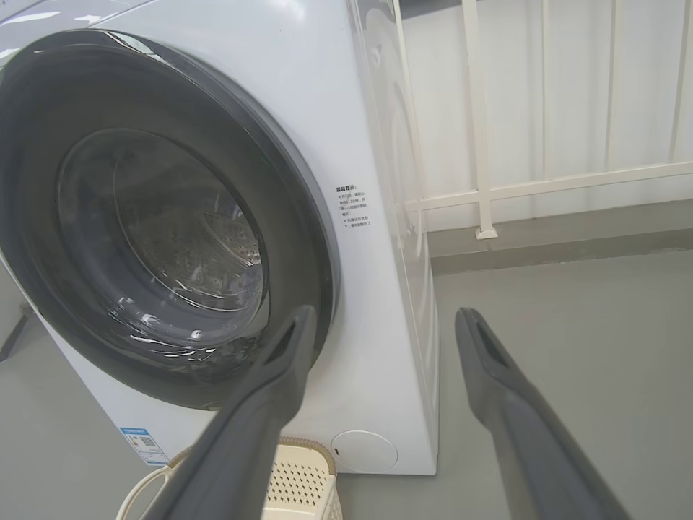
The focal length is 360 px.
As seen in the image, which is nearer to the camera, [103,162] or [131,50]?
[131,50]

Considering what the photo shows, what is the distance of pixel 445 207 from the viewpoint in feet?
4.50

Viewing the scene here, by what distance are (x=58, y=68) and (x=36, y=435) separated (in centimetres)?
103.2

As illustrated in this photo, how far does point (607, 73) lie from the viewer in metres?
1.08

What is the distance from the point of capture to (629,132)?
43.64 inches

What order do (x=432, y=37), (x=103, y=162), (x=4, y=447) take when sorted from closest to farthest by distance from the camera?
(x=103, y=162) < (x=4, y=447) < (x=432, y=37)

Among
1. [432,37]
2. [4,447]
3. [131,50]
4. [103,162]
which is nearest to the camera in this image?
[131,50]

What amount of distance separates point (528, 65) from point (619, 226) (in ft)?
2.00

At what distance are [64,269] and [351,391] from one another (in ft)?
1.46

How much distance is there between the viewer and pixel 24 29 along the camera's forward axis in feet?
1.39

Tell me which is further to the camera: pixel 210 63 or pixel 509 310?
pixel 509 310

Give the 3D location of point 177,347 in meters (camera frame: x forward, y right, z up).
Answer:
(0.546, -0.256, -0.133)

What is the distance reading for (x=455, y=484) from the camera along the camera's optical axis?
0.54 m

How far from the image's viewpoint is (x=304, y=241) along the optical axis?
1.243ft

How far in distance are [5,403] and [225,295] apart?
1.22 metres

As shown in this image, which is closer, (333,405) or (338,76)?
(338,76)

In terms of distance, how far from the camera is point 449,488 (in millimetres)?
535

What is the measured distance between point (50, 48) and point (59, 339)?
44.2 cm

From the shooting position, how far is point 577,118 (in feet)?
3.77

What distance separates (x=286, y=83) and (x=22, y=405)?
1.39 m

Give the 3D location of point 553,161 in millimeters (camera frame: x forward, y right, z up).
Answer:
(1215, 727, 348)

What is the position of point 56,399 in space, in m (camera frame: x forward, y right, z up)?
(1.102, -0.899, -0.433)

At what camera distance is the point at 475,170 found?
1298 millimetres
